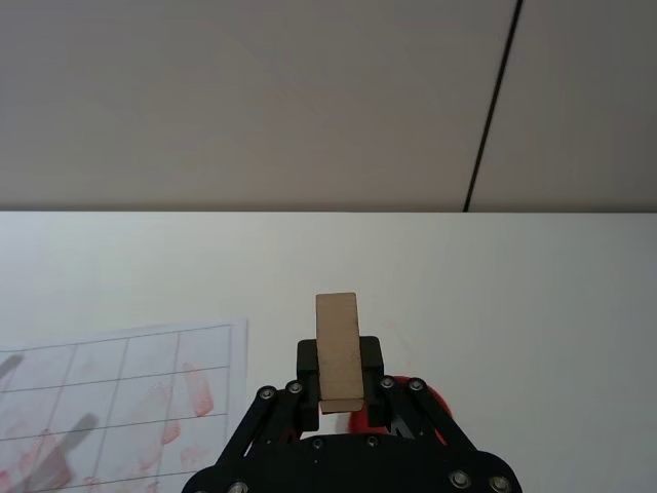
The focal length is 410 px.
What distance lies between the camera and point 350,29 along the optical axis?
0.857 ft

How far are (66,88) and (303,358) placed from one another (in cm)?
29.3

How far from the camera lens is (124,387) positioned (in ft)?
0.92

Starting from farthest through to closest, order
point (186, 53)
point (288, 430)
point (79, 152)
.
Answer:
point (79, 152), point (186, 53), point (288, 430)

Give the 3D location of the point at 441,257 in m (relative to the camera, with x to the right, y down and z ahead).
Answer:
(0.093, 0.009, 0.330)

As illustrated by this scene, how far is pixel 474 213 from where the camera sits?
358mm

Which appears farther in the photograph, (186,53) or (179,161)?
(179,161)

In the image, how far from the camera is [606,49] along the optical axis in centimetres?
25.6

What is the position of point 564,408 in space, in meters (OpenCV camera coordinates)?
(0.152, 0.104, 0.258)

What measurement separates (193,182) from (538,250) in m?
0.30

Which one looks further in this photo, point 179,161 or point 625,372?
point 179,161

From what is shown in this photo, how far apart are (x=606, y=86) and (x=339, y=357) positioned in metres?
0.27

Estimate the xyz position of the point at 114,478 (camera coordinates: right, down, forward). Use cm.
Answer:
(-13.2, 14.4, 24.8)

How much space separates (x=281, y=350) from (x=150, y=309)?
0.11 m

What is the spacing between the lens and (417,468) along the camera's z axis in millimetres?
104

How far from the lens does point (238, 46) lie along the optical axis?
0.903 feet

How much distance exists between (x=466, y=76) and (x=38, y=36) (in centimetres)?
30.0

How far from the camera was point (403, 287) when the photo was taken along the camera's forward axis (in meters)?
0.32

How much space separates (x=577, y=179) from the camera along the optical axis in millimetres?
331

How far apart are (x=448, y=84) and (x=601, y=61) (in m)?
0.10

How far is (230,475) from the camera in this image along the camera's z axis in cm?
10.5

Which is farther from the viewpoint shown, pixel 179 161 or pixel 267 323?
pixel 179 161

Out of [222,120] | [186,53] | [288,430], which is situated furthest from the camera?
[222,120]
